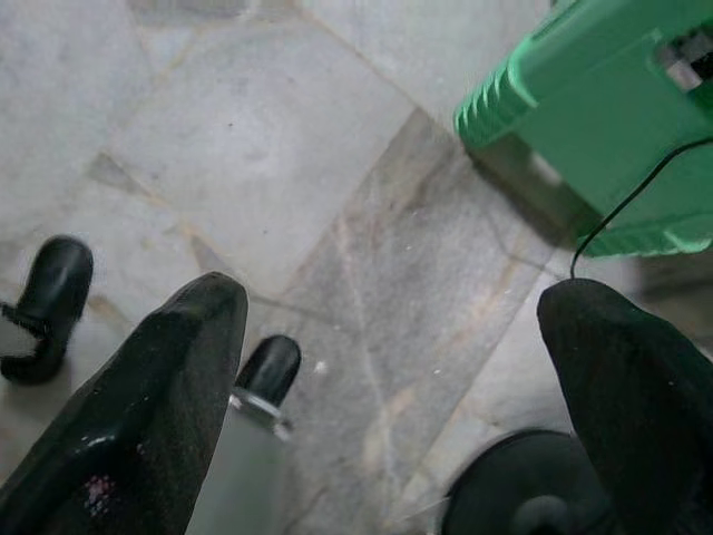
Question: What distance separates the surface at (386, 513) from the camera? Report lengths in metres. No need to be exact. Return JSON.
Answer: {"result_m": 0.65}

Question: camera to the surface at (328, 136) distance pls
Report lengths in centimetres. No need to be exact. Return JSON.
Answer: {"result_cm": 66}

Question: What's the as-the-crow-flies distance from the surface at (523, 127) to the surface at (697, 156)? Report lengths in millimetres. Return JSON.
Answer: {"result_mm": 192}

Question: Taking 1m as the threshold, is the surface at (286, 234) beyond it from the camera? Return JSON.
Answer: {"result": false}

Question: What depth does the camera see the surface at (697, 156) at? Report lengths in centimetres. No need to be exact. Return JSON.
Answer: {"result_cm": 42}

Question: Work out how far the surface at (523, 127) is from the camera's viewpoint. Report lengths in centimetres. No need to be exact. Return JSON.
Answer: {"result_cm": 56}

